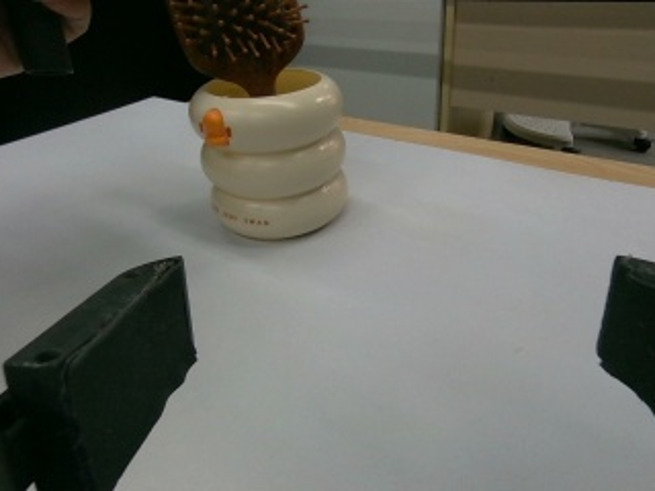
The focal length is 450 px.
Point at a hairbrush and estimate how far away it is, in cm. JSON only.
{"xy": [240, 35], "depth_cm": 27.4}
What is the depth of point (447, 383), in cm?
20.8
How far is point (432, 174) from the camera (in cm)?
39.4
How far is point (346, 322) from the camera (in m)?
0.246
